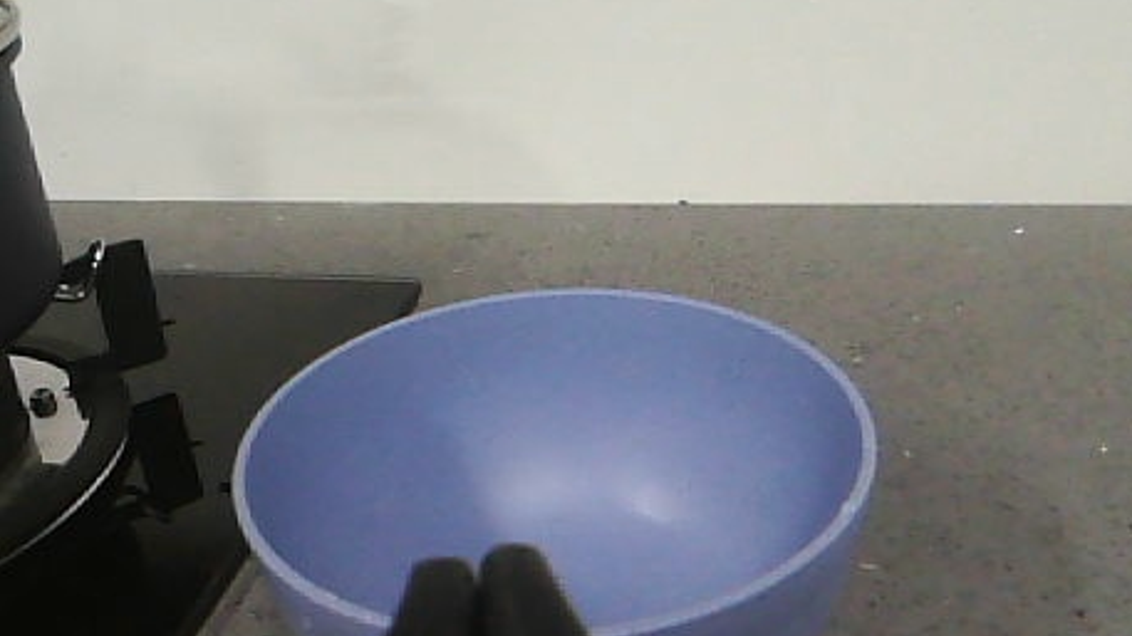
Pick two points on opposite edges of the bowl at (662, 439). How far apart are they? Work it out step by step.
Real size ≈ 14.0 cm
Opposite edges: (240, 448), (853, 549)
Size in pixels = √((853 − 240)² + (549 − 448)²) = 621 px
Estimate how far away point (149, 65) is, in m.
0.616
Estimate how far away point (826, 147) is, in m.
0.575
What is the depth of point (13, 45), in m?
0.367
